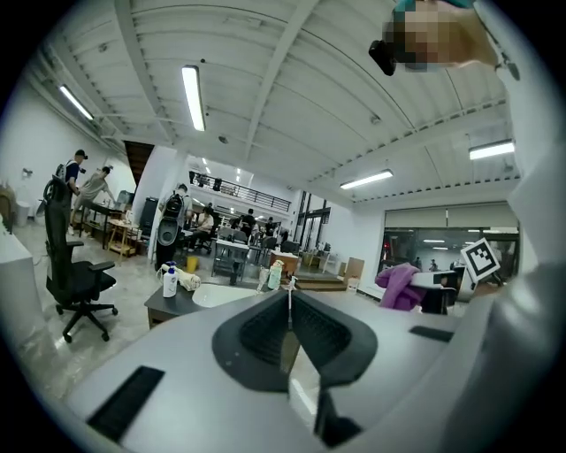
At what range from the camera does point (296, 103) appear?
1.41 metres

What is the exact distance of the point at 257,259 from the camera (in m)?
3.55

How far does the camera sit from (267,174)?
327.5 cm

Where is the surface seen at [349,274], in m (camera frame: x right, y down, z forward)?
(2.031, 1.562, 3.863)

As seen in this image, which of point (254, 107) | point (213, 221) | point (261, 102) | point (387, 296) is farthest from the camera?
point (213, 221)

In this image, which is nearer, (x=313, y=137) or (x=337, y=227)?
(x=313, y=137)

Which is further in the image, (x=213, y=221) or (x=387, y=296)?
(x=213, y=221)

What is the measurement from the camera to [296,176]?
3.57 metres

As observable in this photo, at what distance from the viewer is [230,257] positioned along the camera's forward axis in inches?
116.97

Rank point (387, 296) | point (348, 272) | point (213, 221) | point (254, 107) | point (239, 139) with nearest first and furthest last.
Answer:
point (387, 296), point (254, 107), point (239, 139), point (213, 221), point (348, 272)

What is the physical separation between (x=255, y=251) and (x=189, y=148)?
3.18 m

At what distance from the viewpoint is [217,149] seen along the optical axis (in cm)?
273.0

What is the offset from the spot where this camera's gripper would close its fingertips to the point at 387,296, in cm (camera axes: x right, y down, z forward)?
(19.2, 8.7, 9.6)

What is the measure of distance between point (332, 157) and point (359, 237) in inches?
108.70

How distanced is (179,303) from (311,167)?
3229 millimetres

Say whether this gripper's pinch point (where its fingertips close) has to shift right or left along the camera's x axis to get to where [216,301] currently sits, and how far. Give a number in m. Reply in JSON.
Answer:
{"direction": "left", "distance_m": 0.384}

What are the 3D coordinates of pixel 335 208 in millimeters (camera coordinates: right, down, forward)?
(1988, -687, 5111)

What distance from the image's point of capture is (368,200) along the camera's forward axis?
394.8 centimetres

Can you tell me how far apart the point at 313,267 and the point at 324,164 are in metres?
3.63

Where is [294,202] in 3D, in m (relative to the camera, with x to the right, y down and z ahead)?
(0.359, -1.005, 5.650)

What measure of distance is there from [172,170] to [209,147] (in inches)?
39.97

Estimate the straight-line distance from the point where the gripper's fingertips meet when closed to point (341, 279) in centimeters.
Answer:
471.2

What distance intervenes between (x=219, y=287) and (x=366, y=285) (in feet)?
13.23

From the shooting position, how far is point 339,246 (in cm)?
456.2

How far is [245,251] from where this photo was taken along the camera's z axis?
2817 millimetres

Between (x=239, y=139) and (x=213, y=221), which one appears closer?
(x=239, y=139)

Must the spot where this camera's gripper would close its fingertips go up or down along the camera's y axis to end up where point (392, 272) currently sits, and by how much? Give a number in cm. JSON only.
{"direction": "down", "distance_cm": 4.8}
